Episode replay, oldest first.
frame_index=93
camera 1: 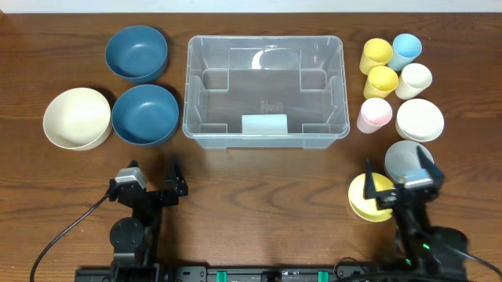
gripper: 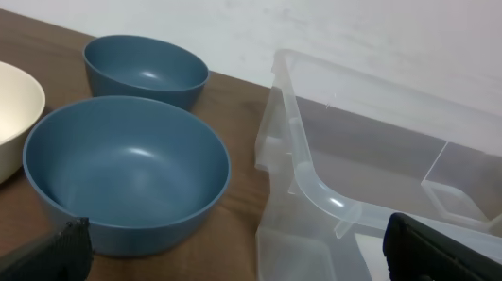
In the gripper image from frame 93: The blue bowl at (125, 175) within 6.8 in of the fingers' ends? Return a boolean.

false

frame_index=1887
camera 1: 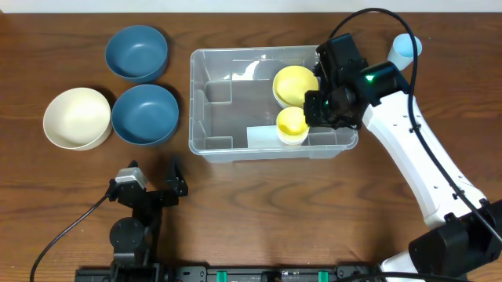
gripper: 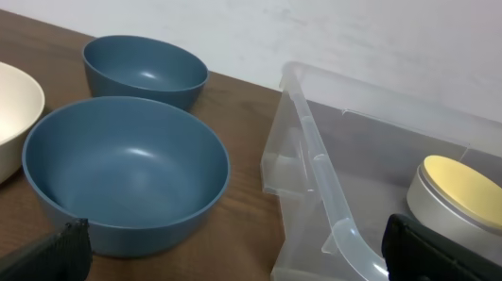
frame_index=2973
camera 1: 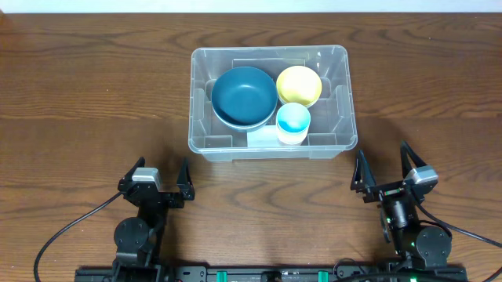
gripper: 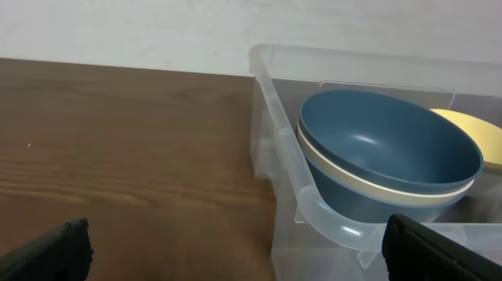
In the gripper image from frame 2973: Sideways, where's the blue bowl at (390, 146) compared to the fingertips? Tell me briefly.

Just about 7.2 in right.

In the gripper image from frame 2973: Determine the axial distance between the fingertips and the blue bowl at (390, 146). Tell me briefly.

Estimated 9.1 in.

